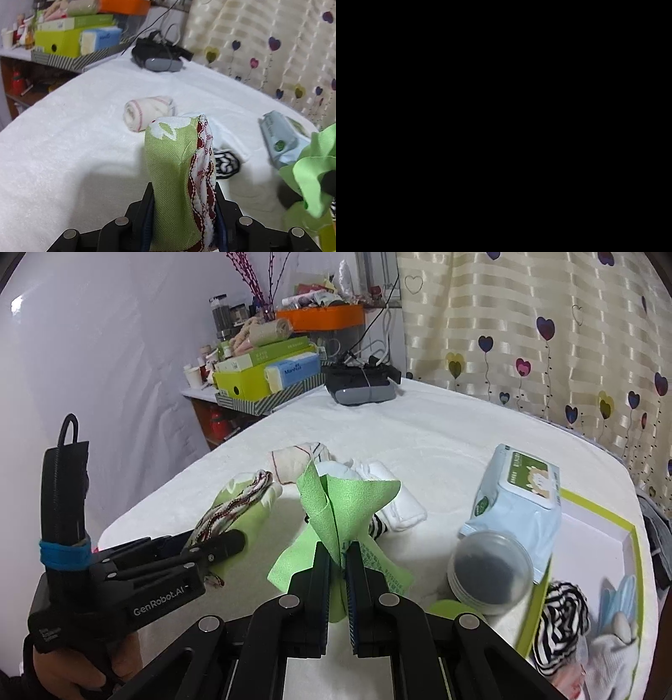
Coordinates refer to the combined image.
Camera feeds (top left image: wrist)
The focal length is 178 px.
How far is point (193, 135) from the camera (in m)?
0.130
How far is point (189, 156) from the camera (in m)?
0.114
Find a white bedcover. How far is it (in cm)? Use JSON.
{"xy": [38, 165], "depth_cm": 16.0}
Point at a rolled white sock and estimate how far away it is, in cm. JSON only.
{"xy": [148, 113], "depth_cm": 23.7}
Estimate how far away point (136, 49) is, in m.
0.426
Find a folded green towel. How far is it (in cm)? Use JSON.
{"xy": [173, 185], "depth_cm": 10.1}
